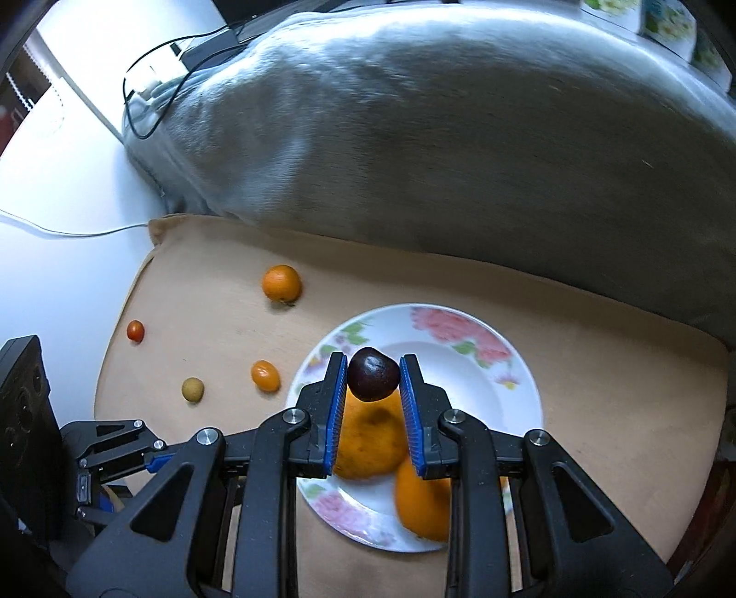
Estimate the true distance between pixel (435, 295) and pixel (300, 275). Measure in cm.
13.3
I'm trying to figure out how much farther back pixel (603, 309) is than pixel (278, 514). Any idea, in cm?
12.3
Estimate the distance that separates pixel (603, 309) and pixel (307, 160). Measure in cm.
24.0
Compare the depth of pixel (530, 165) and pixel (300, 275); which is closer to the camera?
pixel (530, 165)
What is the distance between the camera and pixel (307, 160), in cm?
15.8
